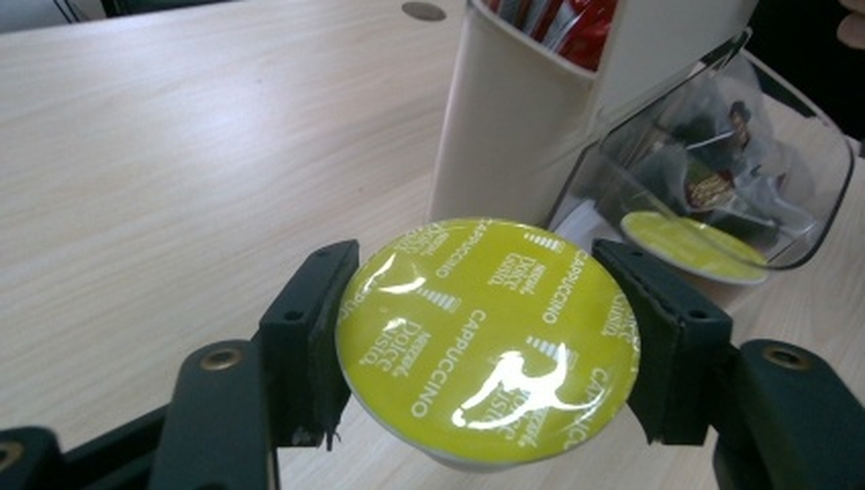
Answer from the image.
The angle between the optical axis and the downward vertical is 41 deg.
